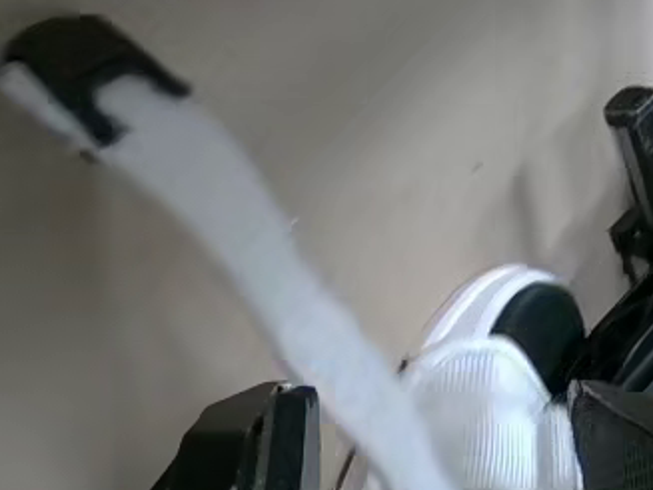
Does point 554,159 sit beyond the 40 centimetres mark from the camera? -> No.
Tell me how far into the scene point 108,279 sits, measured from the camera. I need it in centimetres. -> 10.7 centimetres.
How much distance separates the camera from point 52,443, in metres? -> 0.104 metres.
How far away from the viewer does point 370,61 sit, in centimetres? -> 15.9 centimetres.
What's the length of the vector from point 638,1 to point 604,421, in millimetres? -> 244 millimetres.
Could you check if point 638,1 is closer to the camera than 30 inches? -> Yes.
